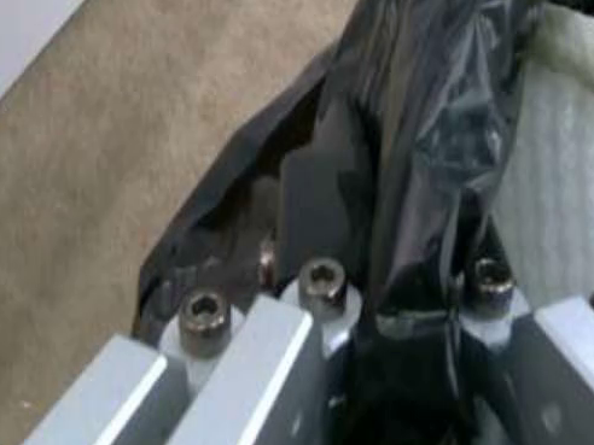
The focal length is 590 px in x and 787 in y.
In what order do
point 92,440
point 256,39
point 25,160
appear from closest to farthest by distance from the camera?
point 92,440, point 25,160, point 256,39

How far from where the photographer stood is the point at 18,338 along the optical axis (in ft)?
1.67

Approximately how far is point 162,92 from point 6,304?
0.22 metres

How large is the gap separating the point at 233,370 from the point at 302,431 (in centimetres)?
1.4

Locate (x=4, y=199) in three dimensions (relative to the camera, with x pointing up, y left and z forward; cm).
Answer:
(1.6, 26.3, 54.1)

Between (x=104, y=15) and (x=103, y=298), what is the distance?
243 mm

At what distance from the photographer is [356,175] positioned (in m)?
0.11

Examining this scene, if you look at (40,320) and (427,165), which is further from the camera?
(40,320)

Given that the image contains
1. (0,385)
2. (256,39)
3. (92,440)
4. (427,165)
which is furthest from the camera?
(256,39)

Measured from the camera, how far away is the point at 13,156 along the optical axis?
0.56 meters

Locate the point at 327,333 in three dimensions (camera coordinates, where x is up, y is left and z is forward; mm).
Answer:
(-13, -5, 97)

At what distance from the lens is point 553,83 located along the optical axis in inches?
4.82

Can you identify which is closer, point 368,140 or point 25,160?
point 368,140

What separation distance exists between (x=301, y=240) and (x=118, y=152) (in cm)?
51.9

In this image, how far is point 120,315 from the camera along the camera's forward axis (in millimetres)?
541

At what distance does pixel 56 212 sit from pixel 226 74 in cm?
21.7

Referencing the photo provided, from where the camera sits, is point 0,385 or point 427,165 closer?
point 427,165

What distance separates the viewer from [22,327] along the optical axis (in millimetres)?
511

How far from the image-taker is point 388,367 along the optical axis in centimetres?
9.7

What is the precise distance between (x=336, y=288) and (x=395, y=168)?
0.060 ft

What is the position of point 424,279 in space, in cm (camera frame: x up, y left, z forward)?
(-0.7, -2.1, 9.6)

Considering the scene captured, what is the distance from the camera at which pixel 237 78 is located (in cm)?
66.9

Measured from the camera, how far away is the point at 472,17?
0.324ft
